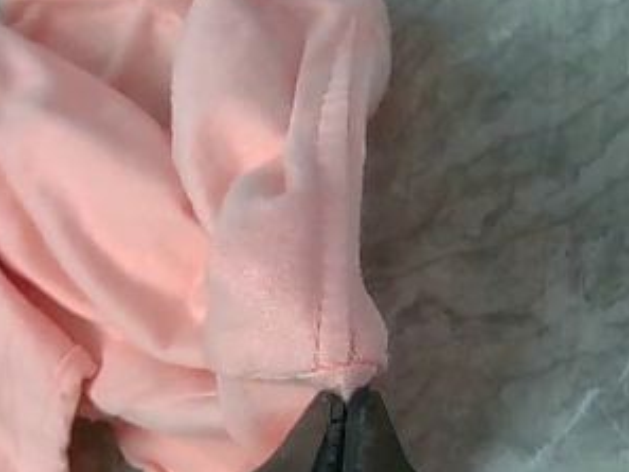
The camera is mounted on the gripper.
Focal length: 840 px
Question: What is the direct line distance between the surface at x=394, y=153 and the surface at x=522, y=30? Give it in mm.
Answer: My estimate is 54 mm.

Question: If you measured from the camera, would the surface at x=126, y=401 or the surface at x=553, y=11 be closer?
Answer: The surface at x=553, y=11.

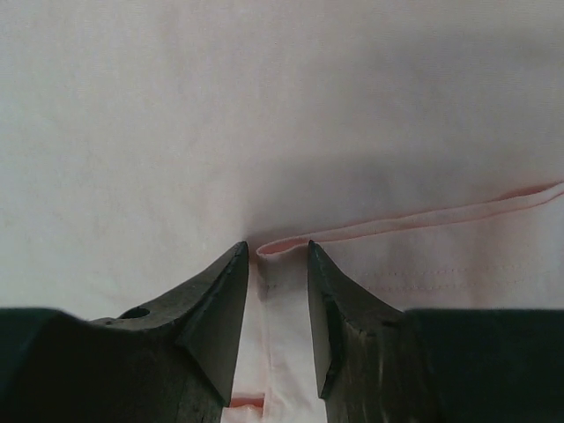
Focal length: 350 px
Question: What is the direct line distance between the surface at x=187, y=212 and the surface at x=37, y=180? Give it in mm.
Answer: My estimate is 67 mm.

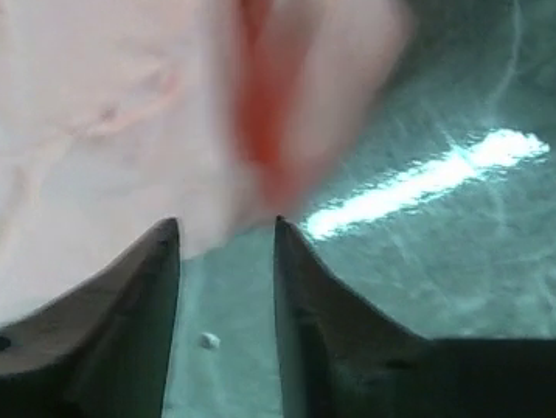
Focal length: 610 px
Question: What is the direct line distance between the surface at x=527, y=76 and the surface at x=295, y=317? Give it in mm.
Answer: My estimate is 114 mm.

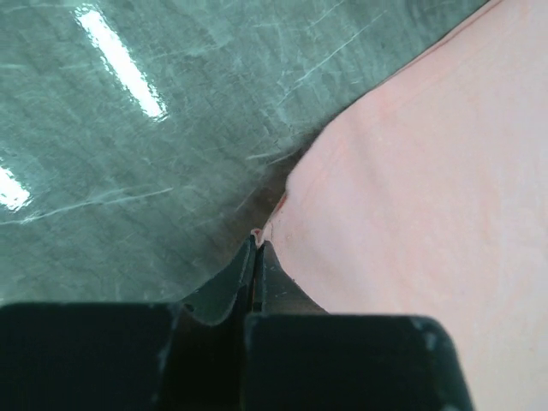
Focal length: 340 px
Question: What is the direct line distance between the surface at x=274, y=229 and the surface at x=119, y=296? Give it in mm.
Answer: My estimate is 102 mm.

